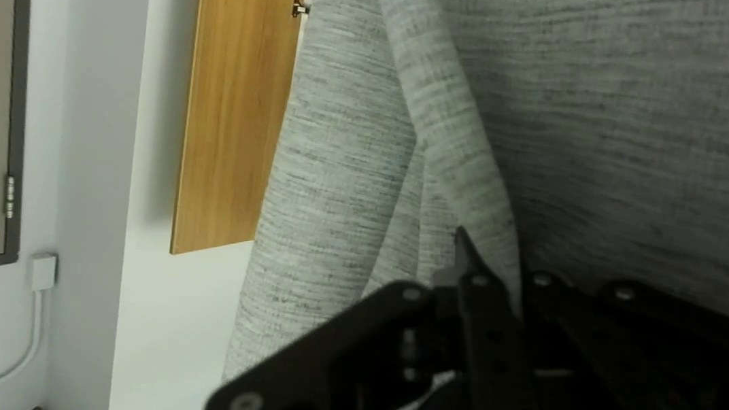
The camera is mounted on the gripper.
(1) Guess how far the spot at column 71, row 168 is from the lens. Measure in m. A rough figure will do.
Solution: 1.4 m.
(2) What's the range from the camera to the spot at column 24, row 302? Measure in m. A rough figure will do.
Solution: 1.6 m.
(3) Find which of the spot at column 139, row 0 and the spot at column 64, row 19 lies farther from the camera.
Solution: The spot at column 64, row 19.
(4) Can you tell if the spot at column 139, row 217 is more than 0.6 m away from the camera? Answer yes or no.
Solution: Yes.
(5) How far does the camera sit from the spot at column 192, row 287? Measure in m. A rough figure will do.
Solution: 1.5 m.
